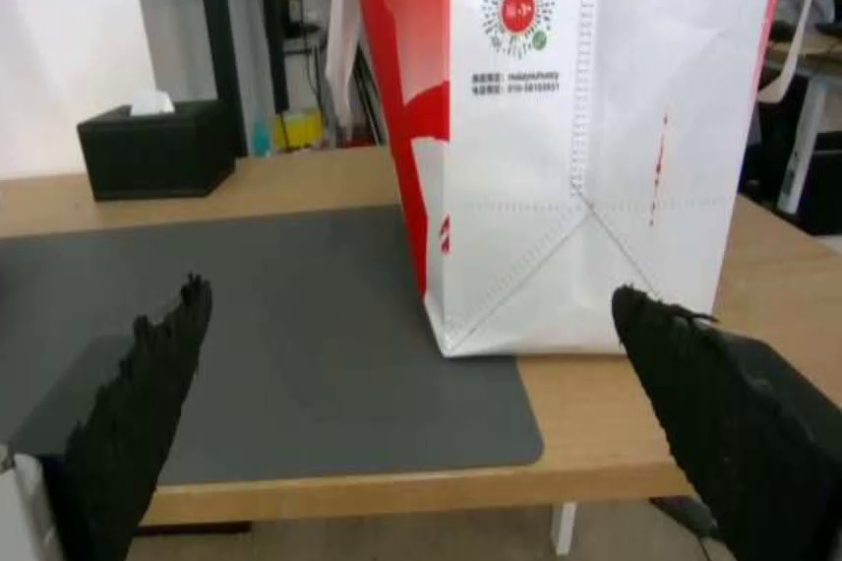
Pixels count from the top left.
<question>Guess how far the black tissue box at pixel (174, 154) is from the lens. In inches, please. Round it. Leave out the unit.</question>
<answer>29</answer>
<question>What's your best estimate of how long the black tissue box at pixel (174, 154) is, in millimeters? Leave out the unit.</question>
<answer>230</answer>
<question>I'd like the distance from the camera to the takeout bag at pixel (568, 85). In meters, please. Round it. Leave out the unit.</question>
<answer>0.33</answer>
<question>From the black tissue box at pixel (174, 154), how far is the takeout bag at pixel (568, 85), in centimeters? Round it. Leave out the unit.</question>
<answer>60</answer>
